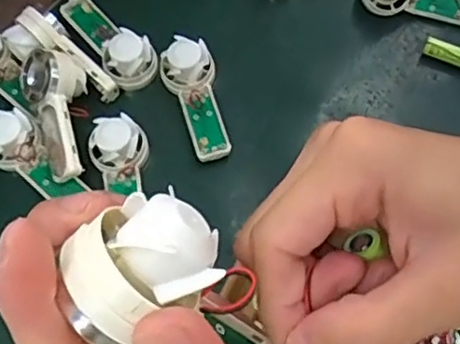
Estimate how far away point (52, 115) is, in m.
0.419
